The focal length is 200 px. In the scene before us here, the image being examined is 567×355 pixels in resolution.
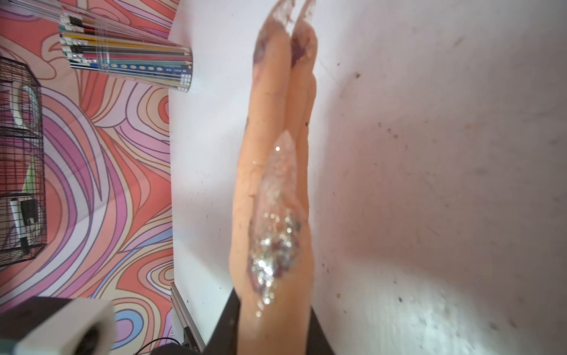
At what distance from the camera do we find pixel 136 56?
34.4 cm

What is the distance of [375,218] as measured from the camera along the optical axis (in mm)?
116

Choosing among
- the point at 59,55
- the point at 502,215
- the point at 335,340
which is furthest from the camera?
the point at 59,55

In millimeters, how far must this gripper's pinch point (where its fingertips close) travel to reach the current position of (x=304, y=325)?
34

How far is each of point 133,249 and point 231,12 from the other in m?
0.620

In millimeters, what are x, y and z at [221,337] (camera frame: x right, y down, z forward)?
(-17, 47, 63)

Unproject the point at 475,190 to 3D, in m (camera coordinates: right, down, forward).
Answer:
(0.083, 0.005, 0.083)

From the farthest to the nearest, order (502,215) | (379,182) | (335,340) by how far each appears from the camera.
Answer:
(335,340)
(379,182)
(502,215)

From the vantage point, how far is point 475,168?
8.2cm

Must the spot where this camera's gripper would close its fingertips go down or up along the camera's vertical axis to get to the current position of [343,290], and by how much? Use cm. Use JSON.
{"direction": "down", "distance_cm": 2.2}

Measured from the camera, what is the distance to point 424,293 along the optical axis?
9.9 cm

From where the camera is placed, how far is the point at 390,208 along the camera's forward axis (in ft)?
0.358

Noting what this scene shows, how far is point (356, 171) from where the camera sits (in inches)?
4.87

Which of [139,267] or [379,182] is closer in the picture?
[379,182]

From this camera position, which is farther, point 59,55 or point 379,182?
point 59,55

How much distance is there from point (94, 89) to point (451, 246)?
755 mm

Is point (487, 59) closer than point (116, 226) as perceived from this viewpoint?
Yes

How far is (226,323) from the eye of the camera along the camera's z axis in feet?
0.223

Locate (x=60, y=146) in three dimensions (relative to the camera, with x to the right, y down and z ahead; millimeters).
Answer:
(-536, -72, 494)

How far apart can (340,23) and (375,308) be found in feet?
0.550

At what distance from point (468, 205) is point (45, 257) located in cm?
76.6

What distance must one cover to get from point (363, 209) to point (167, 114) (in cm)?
67.1

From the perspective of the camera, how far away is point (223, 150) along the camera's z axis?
285 millimetres

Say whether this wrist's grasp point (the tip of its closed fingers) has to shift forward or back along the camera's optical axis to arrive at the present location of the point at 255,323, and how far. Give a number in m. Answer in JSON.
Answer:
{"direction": "back", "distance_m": 0.034}

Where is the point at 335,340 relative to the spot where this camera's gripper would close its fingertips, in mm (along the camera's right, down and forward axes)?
(43, 59, 48)

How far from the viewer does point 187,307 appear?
1.571 feet
